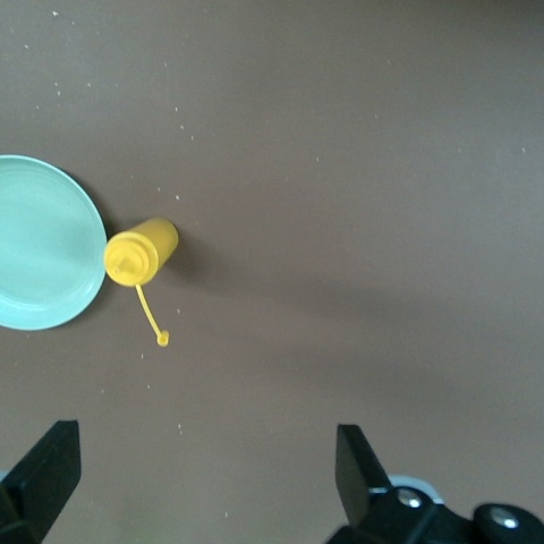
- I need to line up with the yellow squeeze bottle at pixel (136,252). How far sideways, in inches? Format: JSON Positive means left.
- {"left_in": 2.9}
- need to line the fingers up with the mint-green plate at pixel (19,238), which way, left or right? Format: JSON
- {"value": "left"}
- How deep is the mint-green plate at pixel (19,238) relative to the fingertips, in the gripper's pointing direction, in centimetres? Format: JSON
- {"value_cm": 35.4}
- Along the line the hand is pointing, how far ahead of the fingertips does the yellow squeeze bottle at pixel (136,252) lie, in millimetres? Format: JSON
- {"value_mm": 206}
